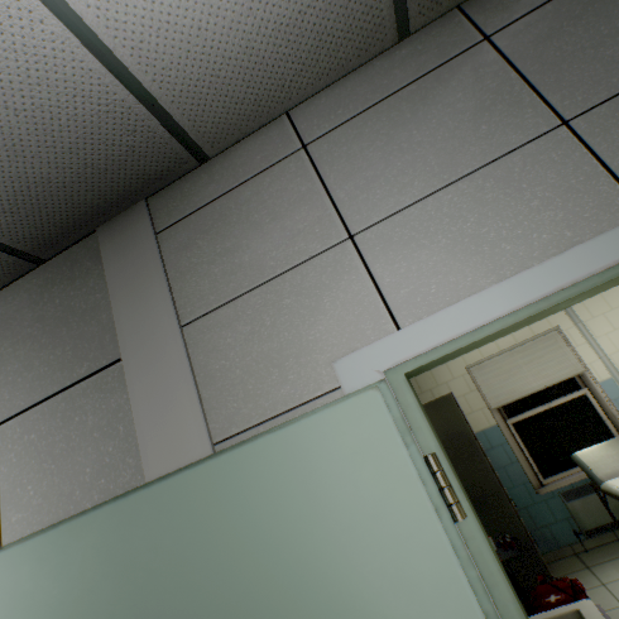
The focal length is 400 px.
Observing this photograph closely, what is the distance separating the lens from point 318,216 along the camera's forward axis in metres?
1.59

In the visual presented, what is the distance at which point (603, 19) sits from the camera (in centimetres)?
142

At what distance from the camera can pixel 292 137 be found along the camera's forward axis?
67.9 inches

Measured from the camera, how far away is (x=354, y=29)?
59.7 inches

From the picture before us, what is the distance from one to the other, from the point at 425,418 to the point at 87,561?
116cm

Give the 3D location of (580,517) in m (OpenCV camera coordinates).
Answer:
(3.21, 2.46, 5.09)

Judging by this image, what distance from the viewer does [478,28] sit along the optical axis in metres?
1.57

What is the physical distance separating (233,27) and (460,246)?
1.09 m

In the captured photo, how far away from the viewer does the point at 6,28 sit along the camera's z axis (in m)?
1.09

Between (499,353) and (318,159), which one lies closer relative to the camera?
(318,159)

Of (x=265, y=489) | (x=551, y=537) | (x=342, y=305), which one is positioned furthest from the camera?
(x=551, y=537)

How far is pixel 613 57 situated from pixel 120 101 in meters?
1.74

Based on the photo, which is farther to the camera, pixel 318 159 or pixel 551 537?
pixel 551 537

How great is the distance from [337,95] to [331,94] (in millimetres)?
32

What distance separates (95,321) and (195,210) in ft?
2.25

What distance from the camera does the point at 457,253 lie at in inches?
54.5

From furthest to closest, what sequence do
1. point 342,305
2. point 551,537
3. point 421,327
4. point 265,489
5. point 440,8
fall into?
point 551,537 > point 440,8 > point 342,305 > point 421,327 > point 265,489

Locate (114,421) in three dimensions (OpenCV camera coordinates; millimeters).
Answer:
(-806, 455, 1661)

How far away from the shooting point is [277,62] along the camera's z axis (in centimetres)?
152

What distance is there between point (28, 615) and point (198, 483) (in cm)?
68

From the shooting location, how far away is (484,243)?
1.37 meters

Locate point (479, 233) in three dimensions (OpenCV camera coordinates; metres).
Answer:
(0.57, -0.26, 1.38)
